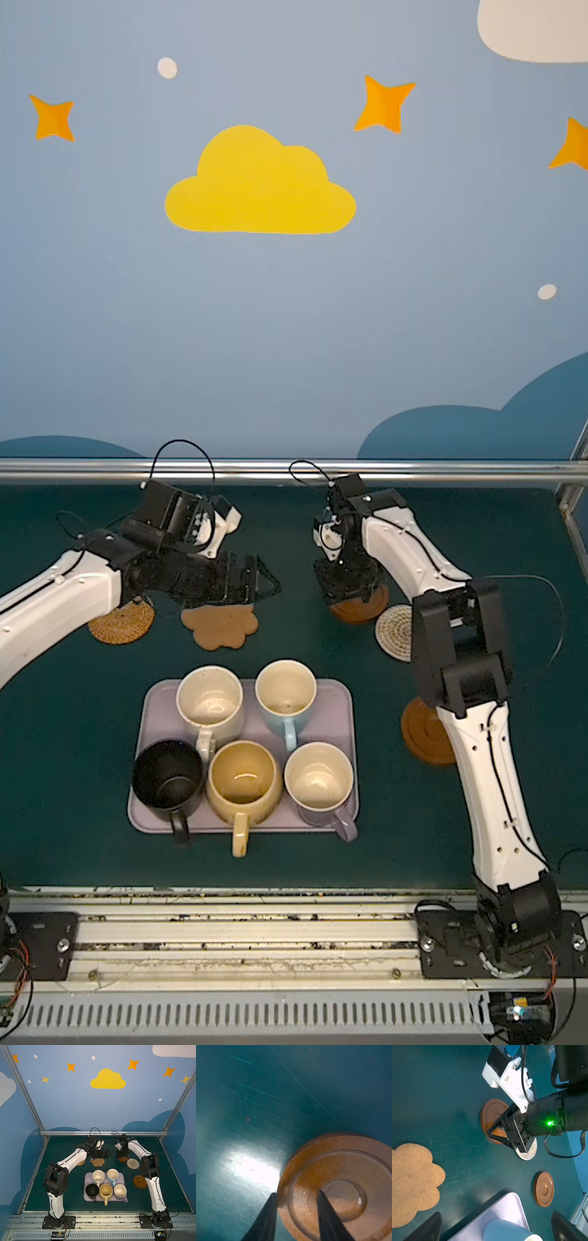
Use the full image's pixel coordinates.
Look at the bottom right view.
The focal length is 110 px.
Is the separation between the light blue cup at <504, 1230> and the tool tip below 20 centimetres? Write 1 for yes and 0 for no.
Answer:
1
